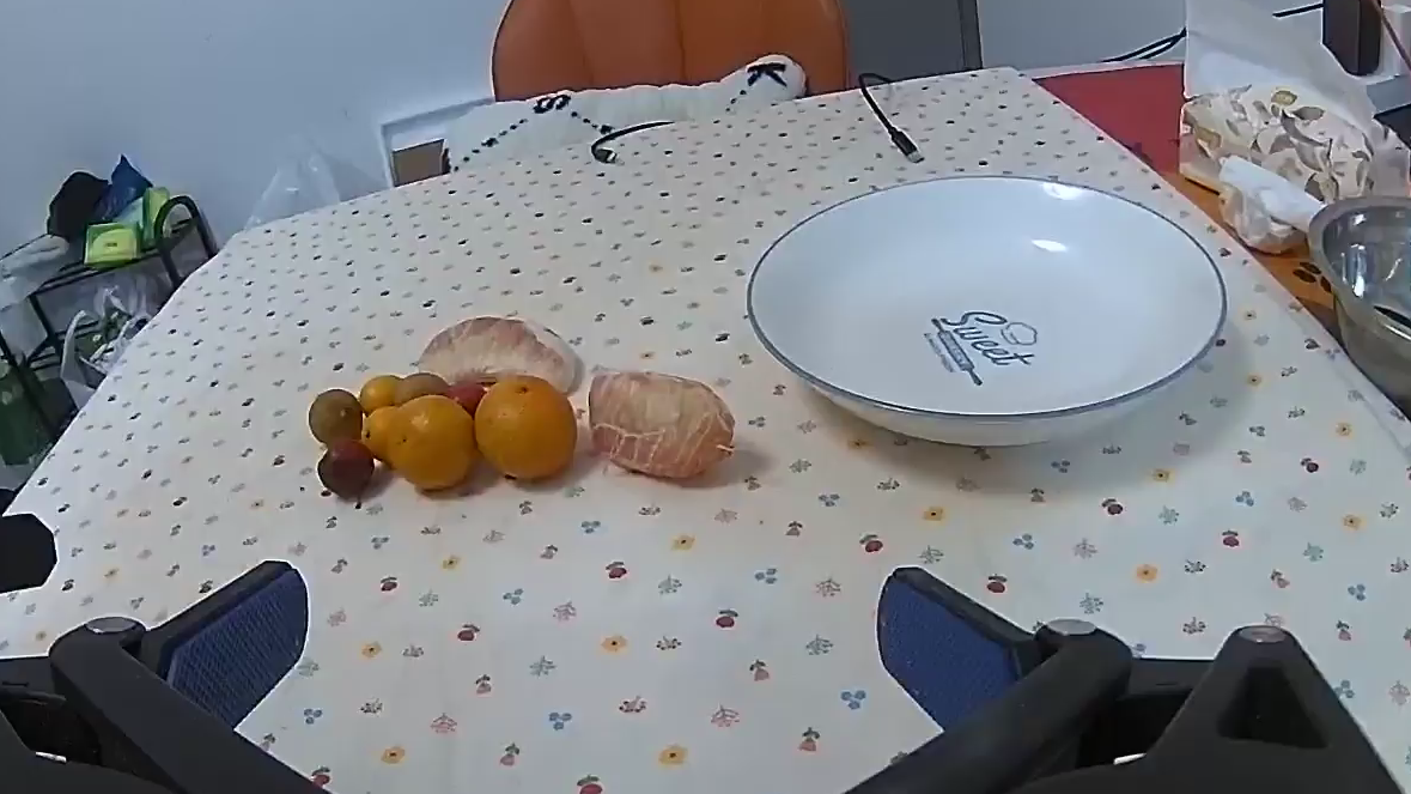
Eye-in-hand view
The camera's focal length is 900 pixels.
### Width of the small orange near (x=525, y=418) please.
Approximately 1.5 inches

### What is the distance between the camera and the small orange near (x=525, y=418)?
Approximately 13.5 inches

